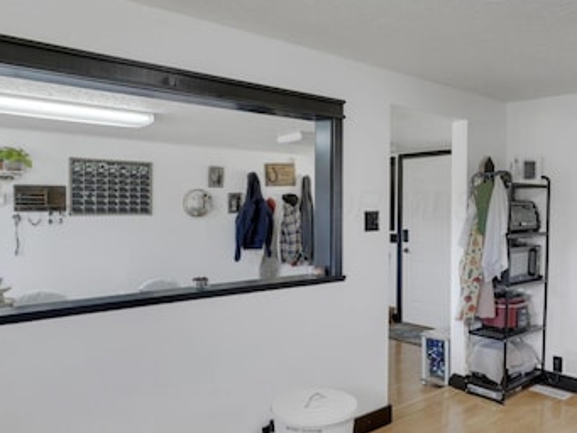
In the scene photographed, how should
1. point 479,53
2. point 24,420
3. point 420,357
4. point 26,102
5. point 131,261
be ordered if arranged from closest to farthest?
point 24,420 < point 479,53 < point 26,102 < point 420,357 < point 131,261

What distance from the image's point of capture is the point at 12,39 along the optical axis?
79.2 inches

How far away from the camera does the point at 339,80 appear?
9.51 ft

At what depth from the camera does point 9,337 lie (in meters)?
2.06

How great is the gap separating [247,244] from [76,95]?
272 centimetres

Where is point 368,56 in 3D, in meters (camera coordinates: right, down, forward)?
(0.46, -0.90, 2.84)

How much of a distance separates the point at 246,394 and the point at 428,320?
334cm

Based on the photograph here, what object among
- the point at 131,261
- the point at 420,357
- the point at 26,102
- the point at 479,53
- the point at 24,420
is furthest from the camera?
the point at 131,261

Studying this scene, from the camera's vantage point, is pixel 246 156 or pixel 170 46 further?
pixel 246 156

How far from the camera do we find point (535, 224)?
3.63 m

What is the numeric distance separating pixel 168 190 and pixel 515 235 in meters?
3.46

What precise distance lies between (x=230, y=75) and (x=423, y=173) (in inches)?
133

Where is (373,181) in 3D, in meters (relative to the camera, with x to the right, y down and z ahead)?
(0.52, -0.21, 3.07)

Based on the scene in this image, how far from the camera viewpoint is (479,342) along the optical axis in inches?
142

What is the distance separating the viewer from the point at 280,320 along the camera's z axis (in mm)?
2725

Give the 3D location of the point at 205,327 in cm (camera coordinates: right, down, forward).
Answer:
(-37, 51, 249)

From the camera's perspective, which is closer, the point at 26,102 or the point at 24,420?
the point at 24,420

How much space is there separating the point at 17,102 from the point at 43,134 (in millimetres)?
1459

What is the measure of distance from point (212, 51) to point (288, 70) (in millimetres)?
424

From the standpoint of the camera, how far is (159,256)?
5.45 m

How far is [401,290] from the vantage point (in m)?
5.73

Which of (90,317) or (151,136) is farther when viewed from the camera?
(151,136)

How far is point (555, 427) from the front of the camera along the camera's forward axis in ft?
9.75
